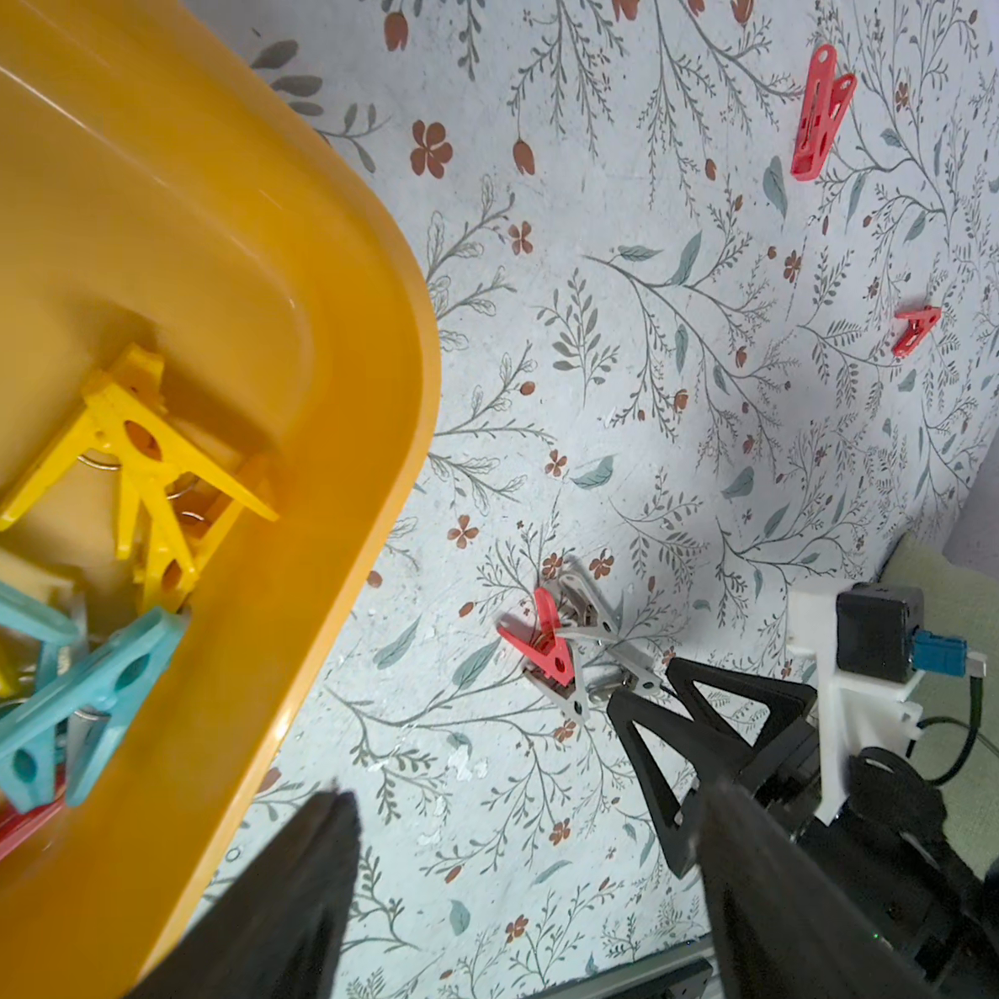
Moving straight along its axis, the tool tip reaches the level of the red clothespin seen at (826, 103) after 29.4 cm.
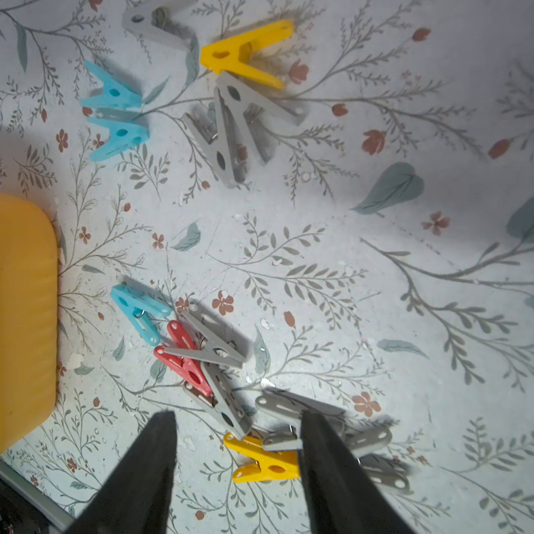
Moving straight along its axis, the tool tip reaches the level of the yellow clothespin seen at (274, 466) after 6.2 cm.
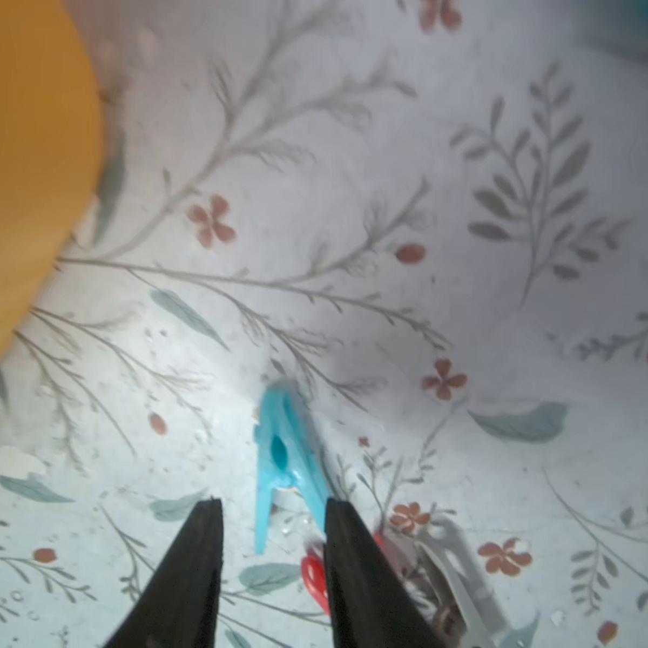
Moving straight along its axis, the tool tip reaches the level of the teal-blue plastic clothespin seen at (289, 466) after 2.2 cm.
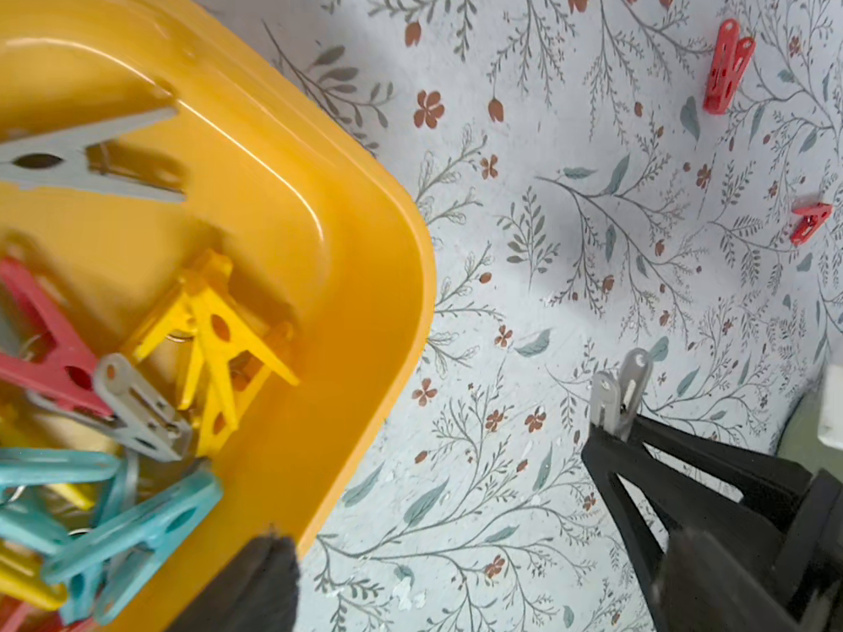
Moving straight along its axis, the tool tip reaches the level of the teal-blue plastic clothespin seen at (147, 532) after 7.4 cm.
